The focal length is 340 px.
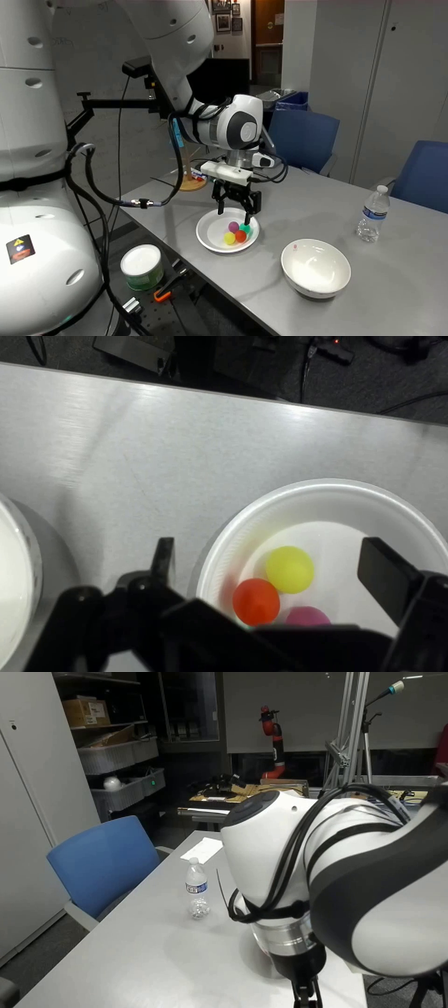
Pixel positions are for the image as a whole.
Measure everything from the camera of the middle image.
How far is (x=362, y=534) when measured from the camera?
0.315 meters

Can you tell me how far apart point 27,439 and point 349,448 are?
290mm

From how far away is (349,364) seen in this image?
3.446ft

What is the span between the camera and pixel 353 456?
31.7 centimetres

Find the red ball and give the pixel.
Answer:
[256,602]

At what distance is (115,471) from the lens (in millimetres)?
303

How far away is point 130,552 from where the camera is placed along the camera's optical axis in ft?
1.005

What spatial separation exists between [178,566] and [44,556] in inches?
4.84

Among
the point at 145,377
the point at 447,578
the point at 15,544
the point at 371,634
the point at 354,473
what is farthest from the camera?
the point at 145,377

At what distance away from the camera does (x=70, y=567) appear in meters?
0.303

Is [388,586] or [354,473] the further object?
[354,473]

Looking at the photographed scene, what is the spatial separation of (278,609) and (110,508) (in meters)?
0.169

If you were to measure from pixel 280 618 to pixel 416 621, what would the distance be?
230mm

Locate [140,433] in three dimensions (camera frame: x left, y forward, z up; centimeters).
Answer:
(7.5, 30.4, 6.3)

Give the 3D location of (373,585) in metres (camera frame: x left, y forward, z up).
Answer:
(-0.063, 0.151, -0.035)

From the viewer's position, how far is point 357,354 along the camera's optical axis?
1064mm

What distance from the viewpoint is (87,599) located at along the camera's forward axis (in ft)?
0.338

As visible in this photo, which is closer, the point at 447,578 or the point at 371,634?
the point at 371,634

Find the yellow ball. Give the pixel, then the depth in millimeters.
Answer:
(291, 569), 280 millimeters
